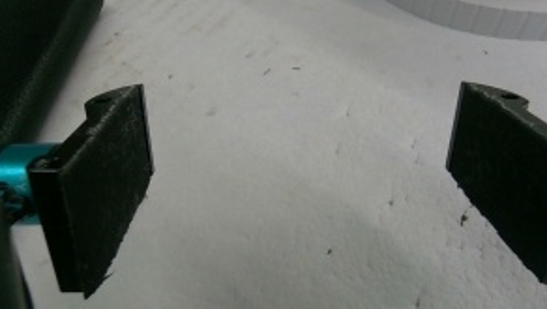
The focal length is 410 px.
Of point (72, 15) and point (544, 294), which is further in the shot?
point (72, 15)

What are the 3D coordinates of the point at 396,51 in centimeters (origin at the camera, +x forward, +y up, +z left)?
(18.3, 4.7, -5.6)

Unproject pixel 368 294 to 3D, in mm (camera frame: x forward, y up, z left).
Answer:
(121, -41, -27)

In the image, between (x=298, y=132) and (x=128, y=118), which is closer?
(x=128, y=118)

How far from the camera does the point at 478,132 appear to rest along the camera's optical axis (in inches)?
3.83

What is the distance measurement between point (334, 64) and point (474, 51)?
63mm

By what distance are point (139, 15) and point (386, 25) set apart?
12.9 centimetres

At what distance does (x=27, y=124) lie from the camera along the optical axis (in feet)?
0.500

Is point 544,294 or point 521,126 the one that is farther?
point 544,294

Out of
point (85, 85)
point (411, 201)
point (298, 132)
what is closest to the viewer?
point (411, 201)

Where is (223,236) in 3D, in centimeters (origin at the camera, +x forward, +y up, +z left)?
(13.5, -2.7, 1.6)

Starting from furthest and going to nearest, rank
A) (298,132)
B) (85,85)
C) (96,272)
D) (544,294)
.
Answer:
(85,85) → (298,132) → (544,294) → (96,272)

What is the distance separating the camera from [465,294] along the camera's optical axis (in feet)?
0.390

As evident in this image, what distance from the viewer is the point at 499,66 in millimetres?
173

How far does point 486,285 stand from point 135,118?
0.354 feet

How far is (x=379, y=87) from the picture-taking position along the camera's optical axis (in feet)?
0.558

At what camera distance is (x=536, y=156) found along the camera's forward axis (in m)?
0.079

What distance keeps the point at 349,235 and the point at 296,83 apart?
7.2 cm

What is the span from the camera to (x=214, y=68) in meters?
0.184

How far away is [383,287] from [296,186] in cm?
4.3

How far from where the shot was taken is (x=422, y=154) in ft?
0.488

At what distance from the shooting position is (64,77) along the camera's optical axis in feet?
0.580
